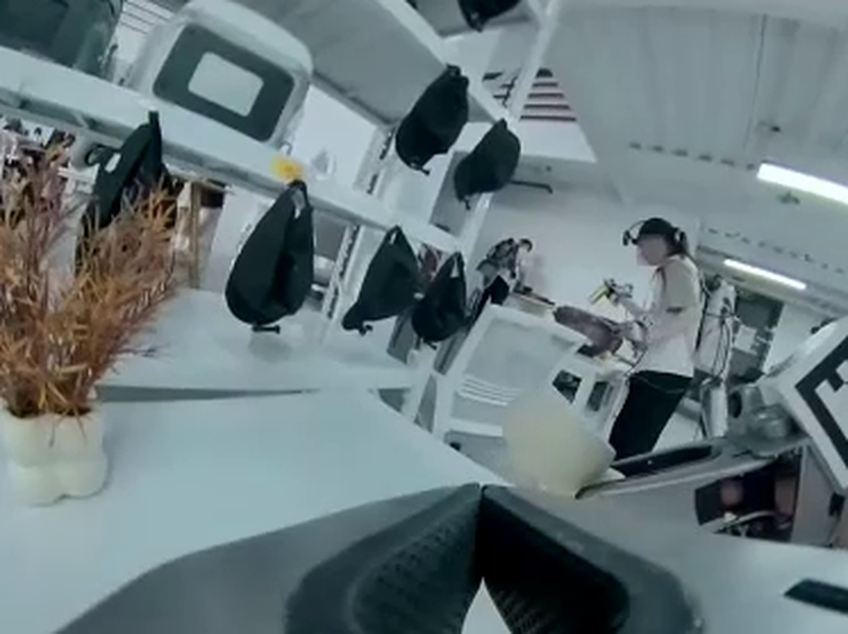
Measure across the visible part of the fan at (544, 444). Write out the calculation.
Real span ~ 6.5 cm
Edge pixels: (509, 405), (584, 488)
Span in the image = sqrt((584 - 509)**2 + (488 - 405)**2) = 112 px
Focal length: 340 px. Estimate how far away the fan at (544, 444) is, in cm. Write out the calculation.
Distance = focal length * real span / span in the image = 340 * 6.5 / 112 = 19.7 cm
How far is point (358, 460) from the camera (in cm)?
42.7
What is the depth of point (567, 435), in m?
0.179
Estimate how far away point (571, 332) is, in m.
1.215
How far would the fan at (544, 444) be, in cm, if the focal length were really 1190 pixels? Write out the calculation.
Distance = focal length * real span / span in the image = 1190 * 6.5 / 112 = 69.1 cm
